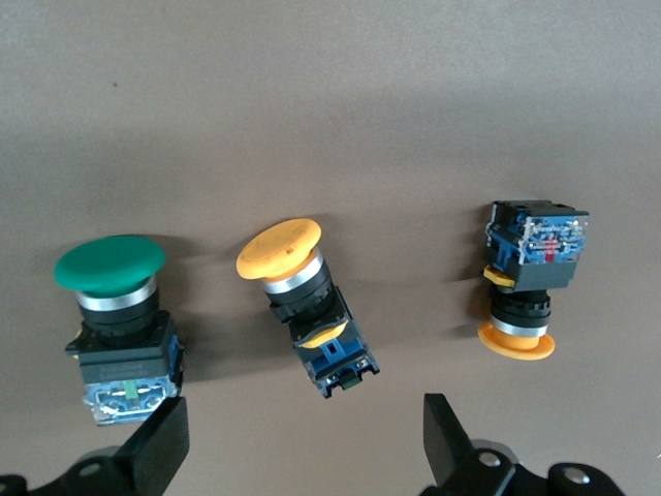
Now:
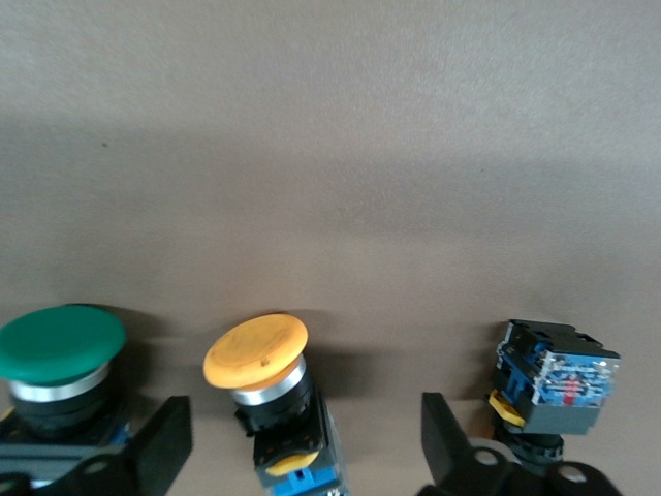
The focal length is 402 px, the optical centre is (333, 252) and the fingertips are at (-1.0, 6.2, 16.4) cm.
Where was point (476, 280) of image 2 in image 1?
[459, 169]
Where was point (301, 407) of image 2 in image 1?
[324, 291]
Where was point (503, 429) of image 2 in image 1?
[498, 293]
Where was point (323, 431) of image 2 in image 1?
[346, 310]
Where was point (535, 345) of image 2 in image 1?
[517, 216]
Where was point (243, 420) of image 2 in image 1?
[277, 308]
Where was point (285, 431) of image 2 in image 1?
[314, 313]
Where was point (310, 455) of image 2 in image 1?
[338, 327]
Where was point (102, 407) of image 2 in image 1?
[157, 317]
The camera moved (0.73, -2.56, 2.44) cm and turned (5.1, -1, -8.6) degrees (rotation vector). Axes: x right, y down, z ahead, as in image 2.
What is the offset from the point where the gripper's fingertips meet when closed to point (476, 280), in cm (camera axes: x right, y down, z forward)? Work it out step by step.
Same point in image 1: (459, 169)
Lens distortion: small
Without the rotation = (459, 169) rotated by (-5.1, 1, 8.6) degrees = (473, 225)
Shift in y = 225 - 280 = -55 px
Pixels from centre = 225 - 252 = -27 px
Depth = (focal length * move down - pixels from centre * move ahead) / shift = (402 * (-2.56) - (-27) * 2.44) / (-55) = (-1029.12 - (-65.88)) / (-55) = -963.24 / (-55) = 17.5 cm
Right of the camera = (x - centre x) * depth / focal length = (476 - 333) * 17.5 / 402 = 6.2 cm
Down from the camera = (y - centre y) * depth / focal length = (280 - 252) * 17.5 / 402 = 1.2 cm
From the fingertips = (right, down, depth) - fingertips = (6.2, 1.2, 17.5) - (-1.0, 6.2, 16.4) = (7.2, -5.0, 1.1) cm
Between the fingers? no
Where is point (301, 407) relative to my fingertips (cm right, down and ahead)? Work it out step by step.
Same point in image 1: (324, 291)
Lens distortion: small
Without the rotation = (324, 291) rotated by (-5.1, 1, 8.6) degrees = (322, 326)
Shift in y = 326 - 407 = -81 px
Pixels from centre = 326 - 252 = 74 px
Depth = (focal length * move down - pixels from centre * move ahead) / shift = (402 * (-2.56) - 74 * 2.44) / (-81) = (-1029.12 - 180.56) / (-81) = -1209.68 / (-81) = 14.9 cm
Right of the camera = (x - centre x) * depth / focal length = (301 - 333) * 14.9 / 402 = -1.2 cm
Down from the camera = (y - centre y) * depth / focal length = (407 - 252) * 14.9 / 402 = 5.7 cm
From the fingertips = (right, down, depth) - fingertips = (-1.2, 5.7, 14.9) - (-1.0, 6.2, 16.4) = (-0.2, -0.5, -1.5) cm
Between the fingers? yes
